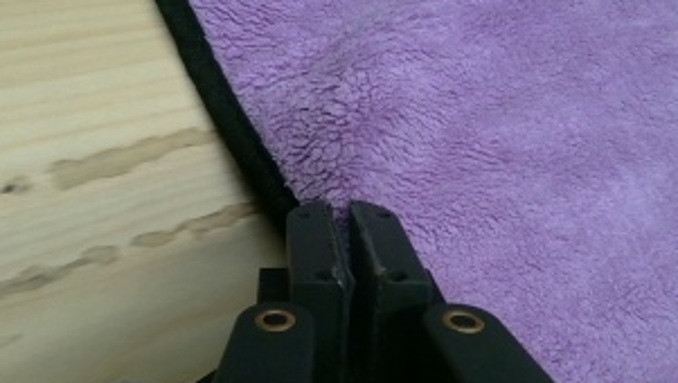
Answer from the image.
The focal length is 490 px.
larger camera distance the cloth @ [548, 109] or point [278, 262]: cloth @ [548, 109]
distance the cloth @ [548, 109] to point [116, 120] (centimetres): 14
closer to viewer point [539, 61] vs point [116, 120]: point [116, 120]
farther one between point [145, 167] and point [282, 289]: point [145, 167]
